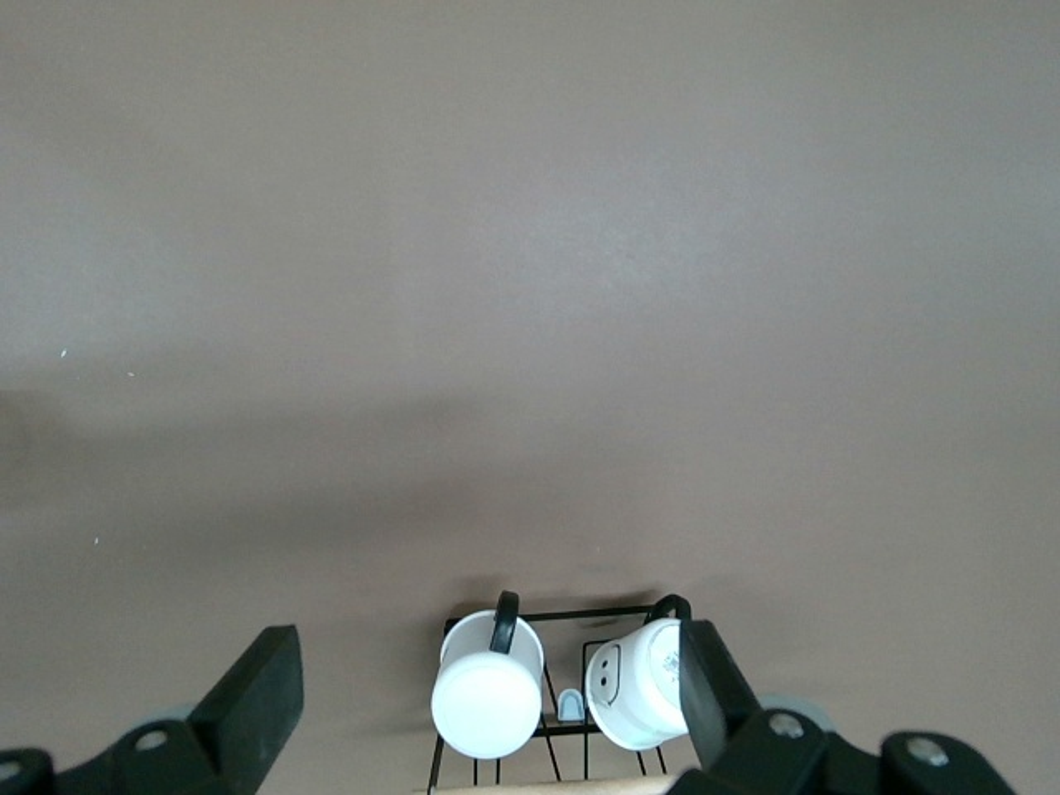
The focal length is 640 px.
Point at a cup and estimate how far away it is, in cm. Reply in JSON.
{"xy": [487, 686], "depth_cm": 49.1}
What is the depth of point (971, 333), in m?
0.608
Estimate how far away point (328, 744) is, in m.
0.647
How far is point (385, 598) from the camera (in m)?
0.627
